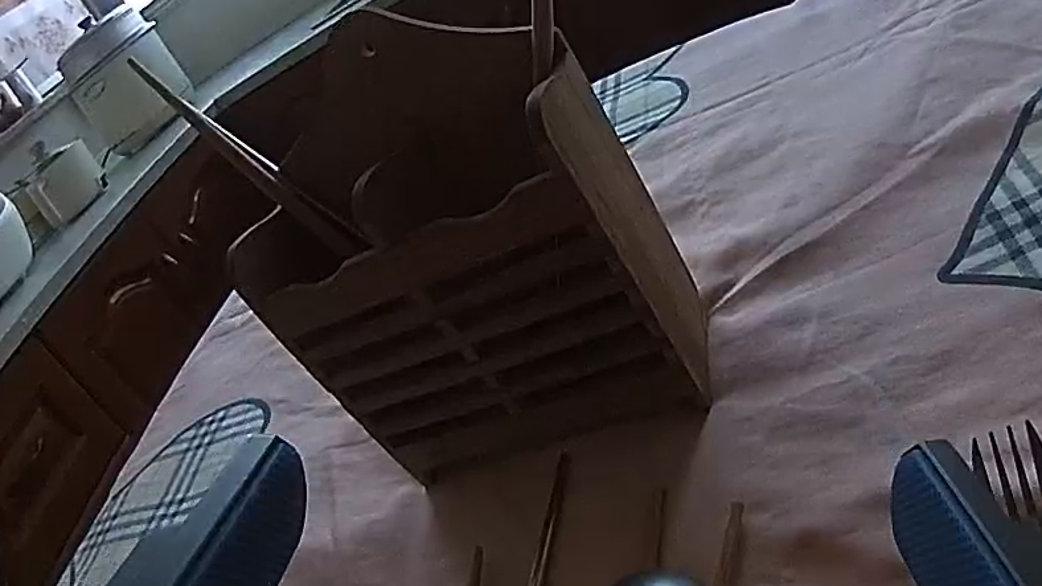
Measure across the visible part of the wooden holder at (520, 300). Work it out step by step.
Physical span ≈ 19.0 cm
Edge pixels: (332, 34), (549, 441)
Span in the image = sqrt((549 - 332)^2 + (441 - 34)^2) = 461 px
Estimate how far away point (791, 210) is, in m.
0.38
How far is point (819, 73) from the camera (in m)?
0.48
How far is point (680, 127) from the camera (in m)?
0.51
